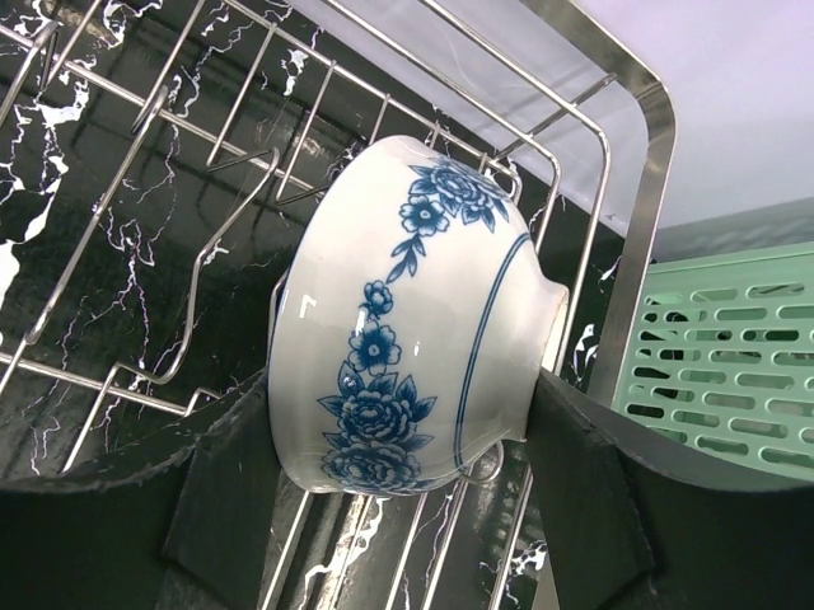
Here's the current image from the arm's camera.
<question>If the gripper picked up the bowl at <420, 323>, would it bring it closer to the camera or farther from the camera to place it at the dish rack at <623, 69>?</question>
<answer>farther</answer>
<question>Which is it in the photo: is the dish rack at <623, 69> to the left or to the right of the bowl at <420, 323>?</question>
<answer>right</answer>
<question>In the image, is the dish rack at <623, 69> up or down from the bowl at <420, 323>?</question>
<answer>up</answer>
